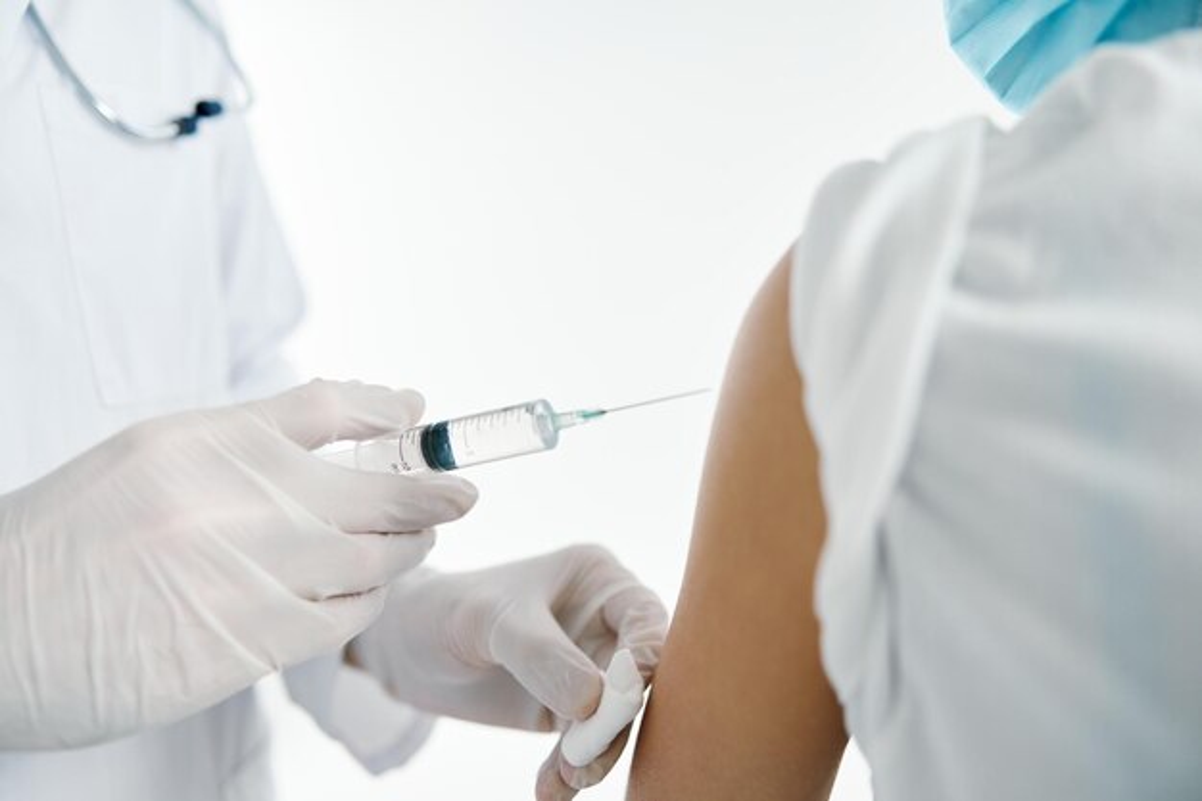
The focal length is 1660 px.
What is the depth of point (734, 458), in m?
0.416
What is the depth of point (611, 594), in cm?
60.3
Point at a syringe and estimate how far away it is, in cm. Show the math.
Pixel: (477, 436)
Endpoints: (331, 460), (707, 390)
Size in the image = √((707 - 331)² + (460 - 390)²) = 382 px
Physical size ≈ 12.5 cm
Distance = focal length × physical size / size in the image = 1660 × 12.5 / 382 = 54.3 cm
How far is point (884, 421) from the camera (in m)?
0.352
